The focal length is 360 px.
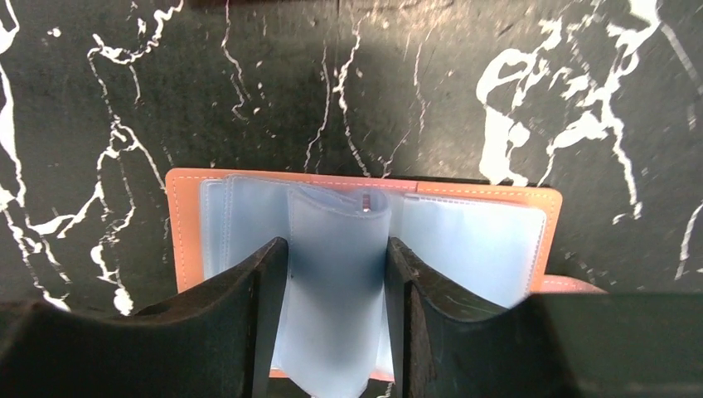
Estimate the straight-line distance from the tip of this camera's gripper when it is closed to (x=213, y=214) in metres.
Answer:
0.051

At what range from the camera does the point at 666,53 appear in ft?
0.412

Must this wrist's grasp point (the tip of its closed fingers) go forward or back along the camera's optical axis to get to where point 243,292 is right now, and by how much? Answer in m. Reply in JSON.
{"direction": "back", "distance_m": 0.060}

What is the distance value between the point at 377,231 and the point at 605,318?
109 mm

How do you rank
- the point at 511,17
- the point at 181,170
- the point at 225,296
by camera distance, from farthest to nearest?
the point at 181,170 > the point at 511,17 > the point at 225,296

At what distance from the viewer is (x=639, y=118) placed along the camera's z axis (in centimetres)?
13.4

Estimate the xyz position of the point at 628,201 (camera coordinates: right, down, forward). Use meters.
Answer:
(0.113, -0.001, 0.146)

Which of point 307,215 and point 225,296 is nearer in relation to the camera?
point 225,296

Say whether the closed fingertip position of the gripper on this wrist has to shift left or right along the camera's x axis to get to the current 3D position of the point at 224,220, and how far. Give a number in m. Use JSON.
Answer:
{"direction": "left", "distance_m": 0.045}

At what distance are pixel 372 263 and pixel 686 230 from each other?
134mm

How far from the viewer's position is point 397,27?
12.5cm

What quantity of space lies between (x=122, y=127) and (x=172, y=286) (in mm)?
75

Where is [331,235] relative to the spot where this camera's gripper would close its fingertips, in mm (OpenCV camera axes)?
(0, -5, -11)

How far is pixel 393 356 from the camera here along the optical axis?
0.120 meters

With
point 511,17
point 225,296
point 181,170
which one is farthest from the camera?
point 181,170

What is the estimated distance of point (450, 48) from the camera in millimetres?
127

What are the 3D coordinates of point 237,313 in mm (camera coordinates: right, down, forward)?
(-27, 26, 84)

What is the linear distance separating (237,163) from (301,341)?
0.080 metres

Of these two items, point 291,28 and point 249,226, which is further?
point 249,226

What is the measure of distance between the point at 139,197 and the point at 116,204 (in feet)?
0.038

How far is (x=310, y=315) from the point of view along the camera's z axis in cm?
15.0

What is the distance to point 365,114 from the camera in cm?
13.6

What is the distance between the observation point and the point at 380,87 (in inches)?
5.22

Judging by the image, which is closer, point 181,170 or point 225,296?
point 225,296

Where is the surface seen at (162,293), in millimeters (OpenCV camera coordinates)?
(-90, 43, 169)

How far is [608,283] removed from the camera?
160 mm

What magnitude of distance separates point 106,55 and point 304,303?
121 millimetres
